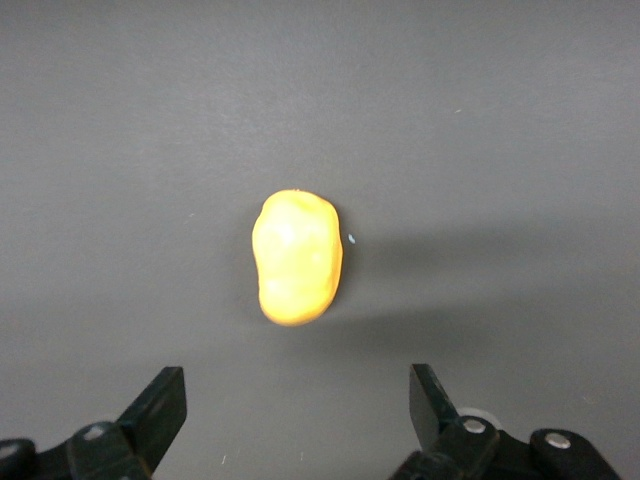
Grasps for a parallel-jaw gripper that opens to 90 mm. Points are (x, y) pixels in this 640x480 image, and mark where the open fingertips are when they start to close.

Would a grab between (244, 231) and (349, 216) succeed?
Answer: Yes

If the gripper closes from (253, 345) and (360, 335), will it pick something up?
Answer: No

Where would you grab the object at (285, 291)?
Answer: [[244, 258], [356, 250]]

